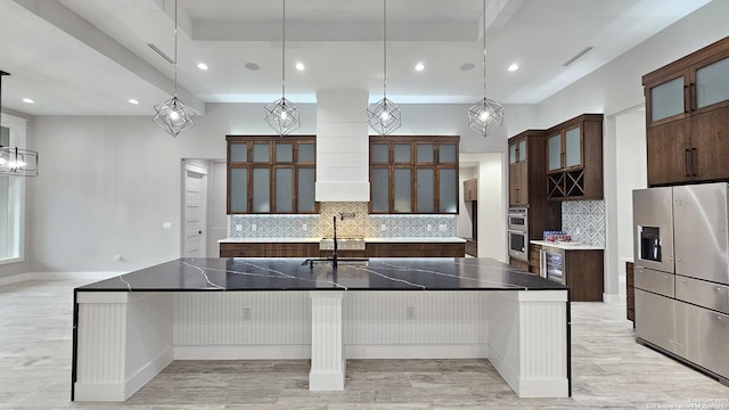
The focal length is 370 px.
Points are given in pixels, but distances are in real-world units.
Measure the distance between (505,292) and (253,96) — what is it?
5.21 metres

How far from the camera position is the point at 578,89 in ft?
18.3

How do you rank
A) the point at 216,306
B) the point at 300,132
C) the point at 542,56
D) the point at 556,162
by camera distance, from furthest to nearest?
the point at 300,132, the point at 556,162, the point at 542,56, the point at 216,306

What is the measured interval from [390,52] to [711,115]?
308cm

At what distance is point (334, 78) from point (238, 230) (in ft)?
10.1

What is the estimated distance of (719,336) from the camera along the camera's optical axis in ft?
8.91

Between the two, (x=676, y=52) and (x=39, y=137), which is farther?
(x=39, y=137)

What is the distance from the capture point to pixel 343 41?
13.6ft

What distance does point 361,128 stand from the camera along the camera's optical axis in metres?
5.79

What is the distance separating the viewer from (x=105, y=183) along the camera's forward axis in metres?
6.66

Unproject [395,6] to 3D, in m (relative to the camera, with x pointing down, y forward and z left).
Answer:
(-2.05, 3.78, -0.32)

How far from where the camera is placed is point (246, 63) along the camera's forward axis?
4.77m

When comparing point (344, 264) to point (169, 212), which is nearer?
point (344, 264)

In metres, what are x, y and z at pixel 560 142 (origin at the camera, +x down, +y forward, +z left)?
(-0.91, 5.36, -2.87)

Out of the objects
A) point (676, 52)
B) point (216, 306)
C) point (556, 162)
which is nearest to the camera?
point (216, 306)

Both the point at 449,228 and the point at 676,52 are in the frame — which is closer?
the point at 676,52

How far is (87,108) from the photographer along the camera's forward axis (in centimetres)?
619

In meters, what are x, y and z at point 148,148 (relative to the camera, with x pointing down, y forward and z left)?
(-1.02, 6.66, 3.92)

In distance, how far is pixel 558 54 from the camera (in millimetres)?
4582

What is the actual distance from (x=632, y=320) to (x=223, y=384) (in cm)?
414

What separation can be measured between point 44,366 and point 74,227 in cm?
452

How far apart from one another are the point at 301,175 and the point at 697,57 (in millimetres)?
4906

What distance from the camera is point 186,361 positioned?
3.06 meters
